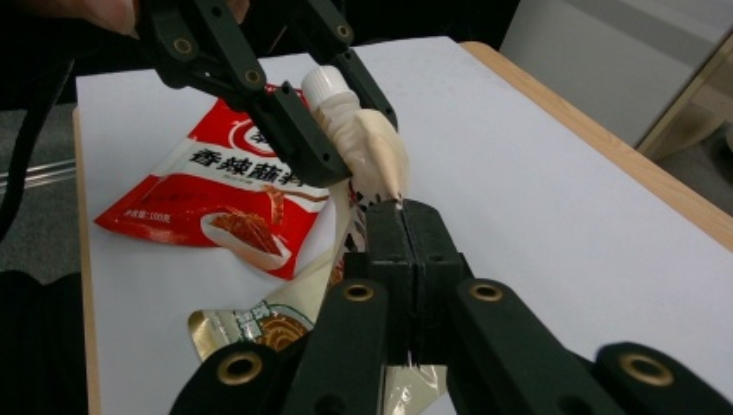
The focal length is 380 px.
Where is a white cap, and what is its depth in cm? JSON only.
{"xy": [324, 85], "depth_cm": 13.8}
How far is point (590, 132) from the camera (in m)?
0.487
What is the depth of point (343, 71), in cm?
15.8
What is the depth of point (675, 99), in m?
1.169
